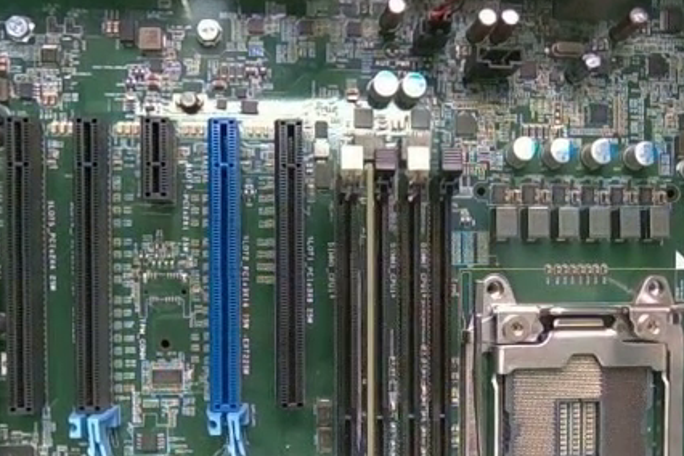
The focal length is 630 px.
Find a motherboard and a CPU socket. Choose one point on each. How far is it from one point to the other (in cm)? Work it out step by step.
Motherboard: pixel (304, 246), depth: about 20.4 cm
CPU socket: pixel (572, 431), depth: about 21.1 cm
Offset in the image plane: about 10.8 cm
Depth offset = 21.1 - 20.4 = 0.7 cm
Distance = sqrt(offset in the image plane^2 + depth offset^2) = sqrt(10.8^2 + 0.7^2) = 10.8 cm
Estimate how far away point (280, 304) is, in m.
0.20
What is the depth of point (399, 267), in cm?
20.7
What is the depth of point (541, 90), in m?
0.21
